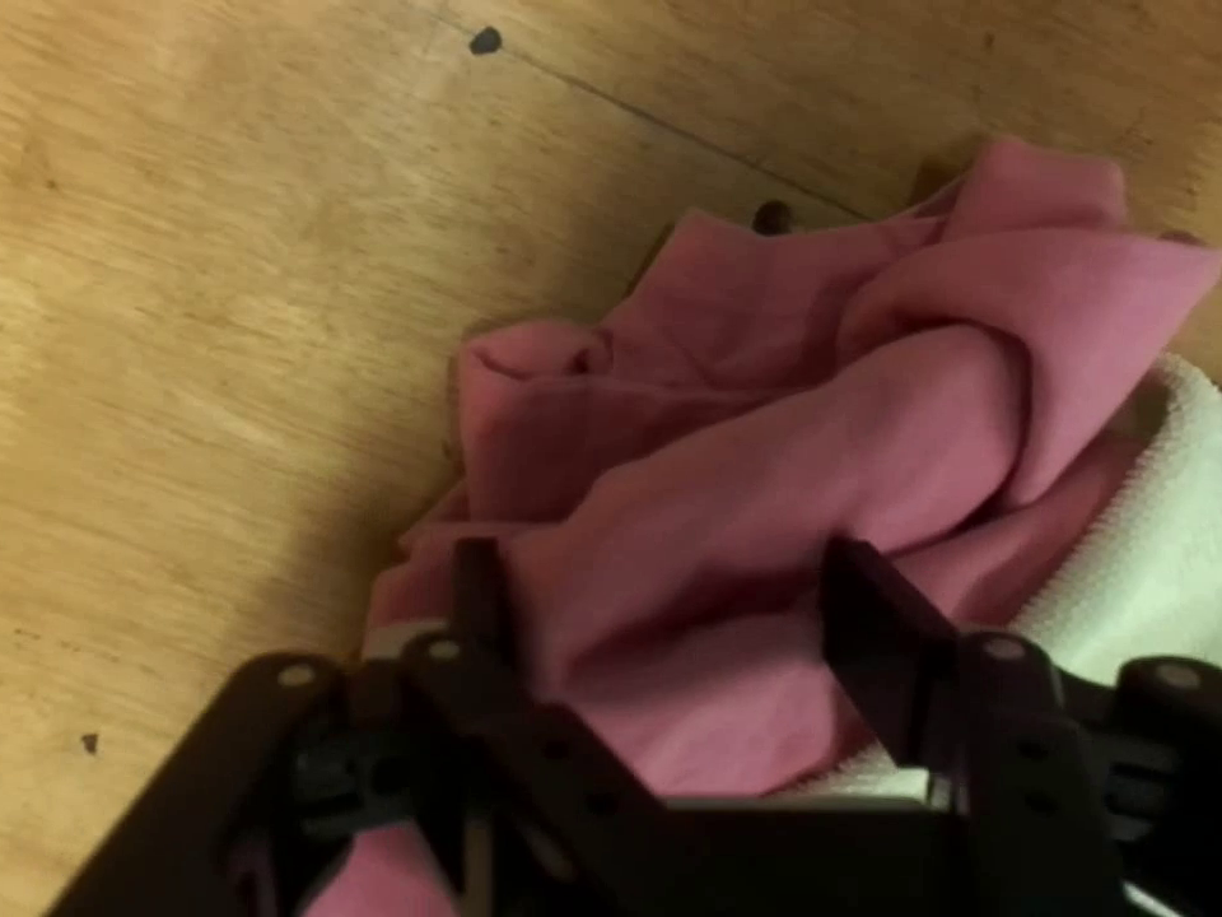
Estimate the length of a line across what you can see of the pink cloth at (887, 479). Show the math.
Physical size ≈ 9.3 cm
Opposite edges: (607, 318), (1049, 573)
Apparent size = √((1049 - 607)² + (573 - 318)²) = 510 px
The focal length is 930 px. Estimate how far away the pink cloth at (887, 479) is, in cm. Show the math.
Distance from the camera = focal length × physical size / apparent size = 930 × 9.3 / 510 = 17.0 cm
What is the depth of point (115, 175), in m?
0.18
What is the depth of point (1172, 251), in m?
0.16
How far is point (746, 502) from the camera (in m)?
0.16
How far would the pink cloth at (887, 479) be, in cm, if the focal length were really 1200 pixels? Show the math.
Distance from the camera = focal length × physical size / apparent size = 1200 × 9.3 / 510 = 21.9 cm
